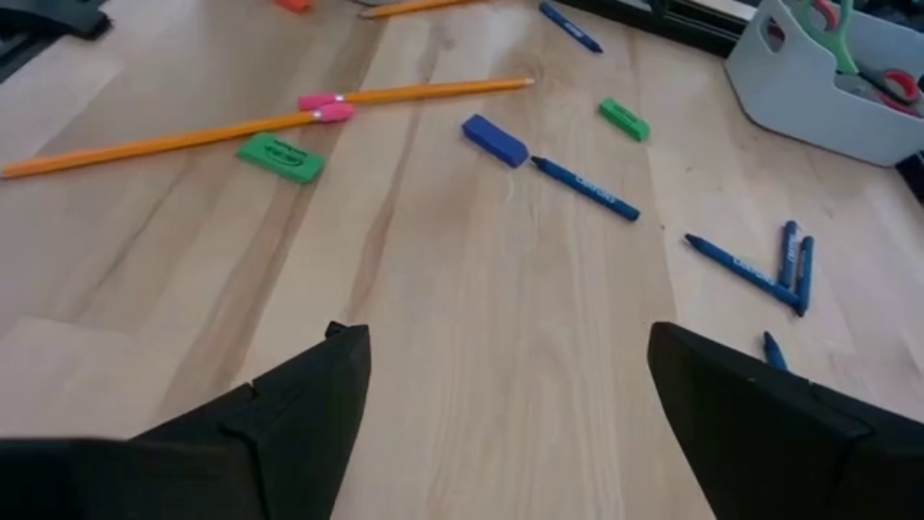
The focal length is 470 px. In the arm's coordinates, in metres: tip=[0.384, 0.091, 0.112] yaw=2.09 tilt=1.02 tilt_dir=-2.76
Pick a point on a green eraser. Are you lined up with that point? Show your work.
Green eraser: at (267, 152)
Where the gripper would land if lowered vertically: (427, 467)
Offset right in the image: about -0.106 m
Offset up in the image: about 0.165 m
Image right, in the arm's axes = (cos(yaw), sin(yaw)) = (cos(2.09), sin(2.09)) = (-0.496, 0.868)
Image up, in the arm's axes = (-sin(yaw), cos(yaw)) = (-0.868, -0.496)
Move = offset right * image right + offset up * image up = -0.106 * (-0.496, 0.868) + 0.165 * (-0.868, -0.496) = (-0.091, -0.174) m
Target = tip + move = (0.384, 0.091) + (-0.091, -0.174) = (0.293, -0.083) m
Length of the move = sqrt((-0.091)^2 + (-0.174)^2) = 0.196 m
Lined up (within 0.02 m)? 0.196 >= 0.02, so no
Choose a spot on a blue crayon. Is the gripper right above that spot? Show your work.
Blue crayon: at (708, 247)
Where the gripper would land if lowered vertically: (427, 467)
Offset right in the image: about 0.192 m
Offset up in the image: about 0.155 m
Image right, in the arm's axes = (cos(yaw), sin(yaw)) = (cos(2.09), sin(2.09)) = (-0.496, 0.868)
Image up, in the arm's axes = (-sin(yaw), cos(yaw)) = (-0.868, -0.496)
Move = offset right * image right + offset up * image up = 0.192 * (-0.496, 0.868) + 0.155 * (-0.868, -0.496) = (-0.230, 0.090) m
Target = tip + move = (0.384, 0.091) + (-0.230, 0.090) = (0.154, 0.181) m
Length of the move = sqrt((-0.230)^2 + 0.090^2) = 0.247 m
Lined up (within 0.02 m)? 0.247 >= 0.02, so no
